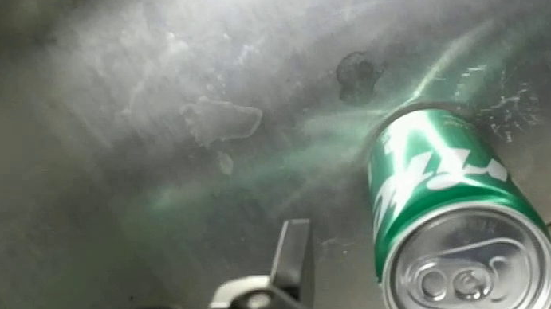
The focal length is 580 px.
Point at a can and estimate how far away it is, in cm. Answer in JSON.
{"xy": [466, 260], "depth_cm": 17.6}
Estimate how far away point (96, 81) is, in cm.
25.3
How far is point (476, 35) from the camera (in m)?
0.25
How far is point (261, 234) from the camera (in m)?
0.29
